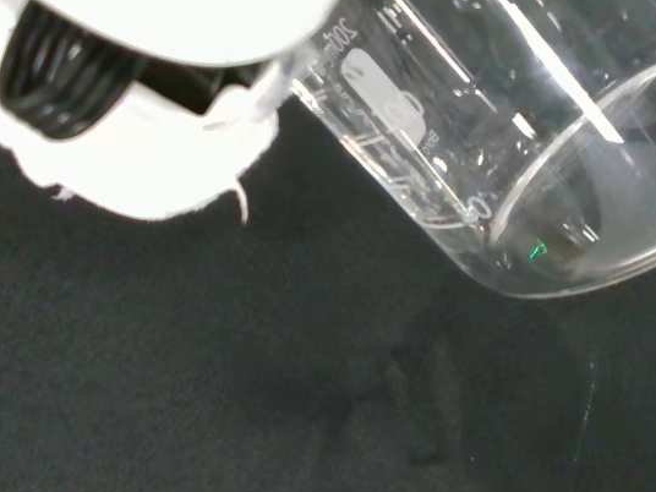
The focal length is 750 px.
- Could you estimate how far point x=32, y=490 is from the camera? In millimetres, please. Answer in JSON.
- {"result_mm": 249}
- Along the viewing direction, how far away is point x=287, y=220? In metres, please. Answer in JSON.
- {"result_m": 0.255}
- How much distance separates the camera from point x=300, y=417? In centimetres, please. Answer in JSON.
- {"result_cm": 26.3}
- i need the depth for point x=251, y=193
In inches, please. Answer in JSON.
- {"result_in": 9.9}
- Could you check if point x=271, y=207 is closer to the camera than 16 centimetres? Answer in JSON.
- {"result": false}
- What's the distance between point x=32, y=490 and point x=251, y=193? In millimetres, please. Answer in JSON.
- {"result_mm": 124}
